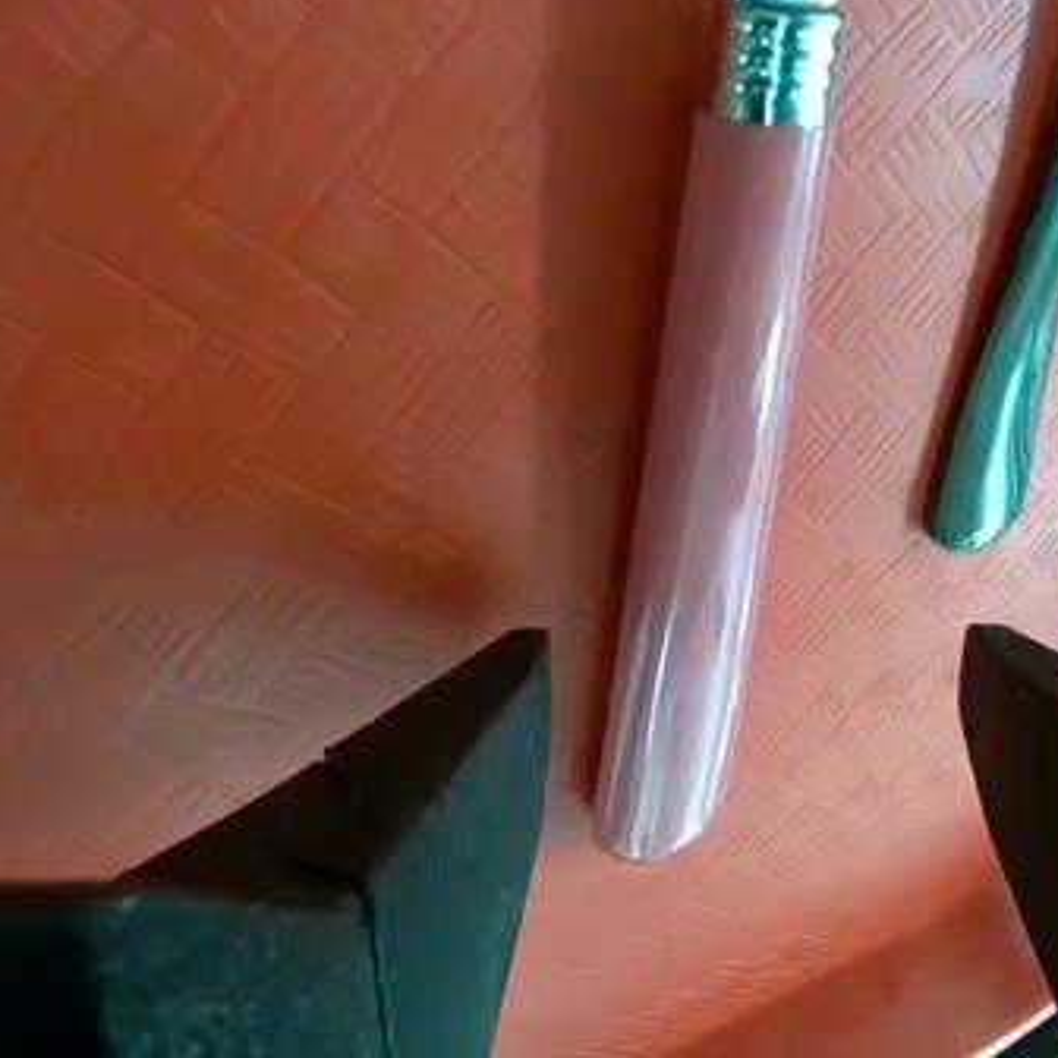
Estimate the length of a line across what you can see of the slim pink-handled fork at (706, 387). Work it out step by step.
True size ≈ 1.4 cm
Endpoints: (656, 380), (790, 400)
Apparent size = √((790 - 656)² + (400 - 380)²) = 135 px
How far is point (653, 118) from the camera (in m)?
0.095
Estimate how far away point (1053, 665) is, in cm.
9.5
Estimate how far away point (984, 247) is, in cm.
12.4
